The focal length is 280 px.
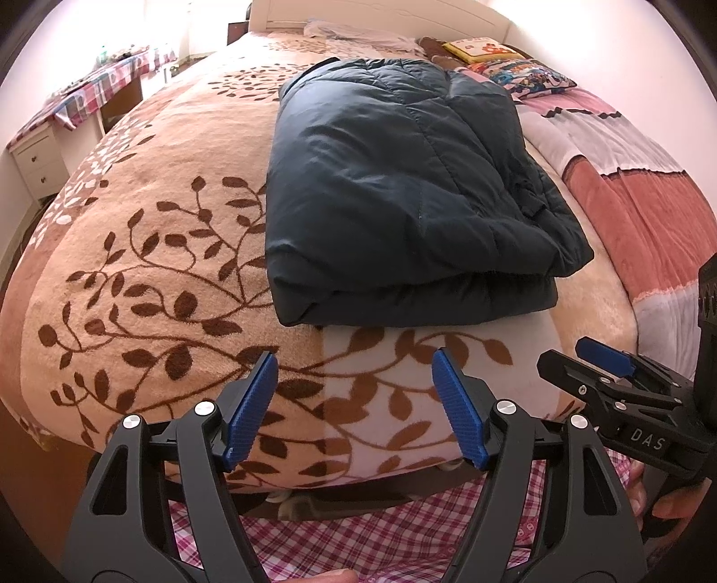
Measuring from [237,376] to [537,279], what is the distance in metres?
0.253

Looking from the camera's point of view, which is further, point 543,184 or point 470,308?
point 543,184

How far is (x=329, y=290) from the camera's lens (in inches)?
5.70

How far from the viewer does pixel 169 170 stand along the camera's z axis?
10.17 inches

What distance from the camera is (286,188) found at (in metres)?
0.145

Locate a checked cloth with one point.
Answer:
[73,106]

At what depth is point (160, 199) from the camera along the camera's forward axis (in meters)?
0.233

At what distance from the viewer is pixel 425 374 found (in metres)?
0.192

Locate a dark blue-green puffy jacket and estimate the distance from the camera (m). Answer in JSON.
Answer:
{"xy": [403, 193], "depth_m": 0.138}

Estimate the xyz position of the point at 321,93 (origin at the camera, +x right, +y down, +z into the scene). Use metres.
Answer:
(-0.027, -0.156, 0.179)

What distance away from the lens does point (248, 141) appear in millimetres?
309

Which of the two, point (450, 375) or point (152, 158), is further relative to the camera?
point (152, 158)

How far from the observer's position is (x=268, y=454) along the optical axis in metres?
0.159

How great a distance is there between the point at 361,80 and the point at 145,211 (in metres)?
0.251

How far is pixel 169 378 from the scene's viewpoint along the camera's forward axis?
14.9 cm

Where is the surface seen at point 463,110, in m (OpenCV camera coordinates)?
(0.089, -0.145, 0.177)

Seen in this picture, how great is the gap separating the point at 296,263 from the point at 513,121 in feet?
0.767

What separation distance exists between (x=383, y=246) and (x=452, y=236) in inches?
1.50

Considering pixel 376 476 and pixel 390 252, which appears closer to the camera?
pixel 390 252
